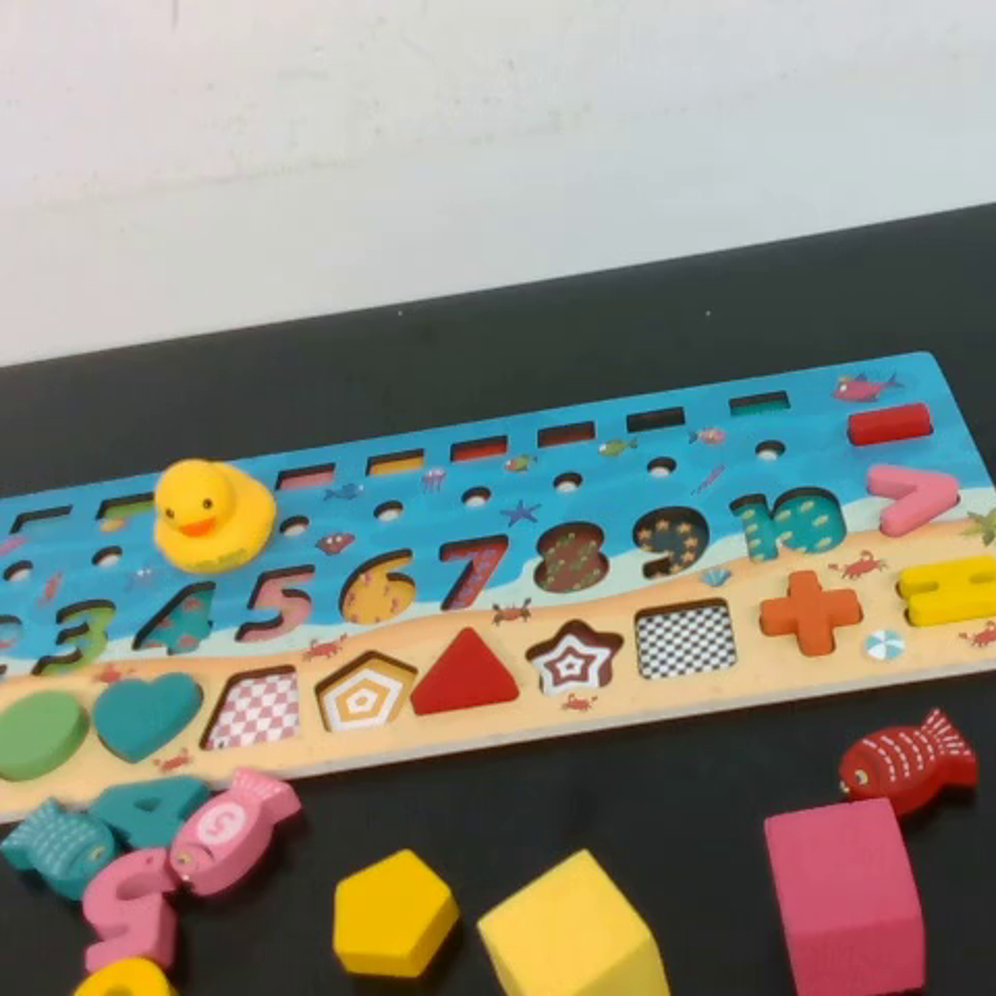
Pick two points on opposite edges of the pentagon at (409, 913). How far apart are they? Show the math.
Physical size ≈ 3.4 cm
Opposite edges: (335, 949), (451, 894)
Size in the image = √((451 − 335)² + (949 − 894)²) = 128 px
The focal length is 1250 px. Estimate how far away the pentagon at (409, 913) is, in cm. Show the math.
Distance = focal length × physical size / size in the image = 1250 × 3.4 / 128 = 33.2 cm
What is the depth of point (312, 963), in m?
0.361
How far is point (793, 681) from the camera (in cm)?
41.0
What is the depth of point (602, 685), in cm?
42.1
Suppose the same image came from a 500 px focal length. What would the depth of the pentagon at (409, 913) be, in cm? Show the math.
Distance = focal length × physical size / size in the image = 500 × 3.4 / 128 = 13.3 cm
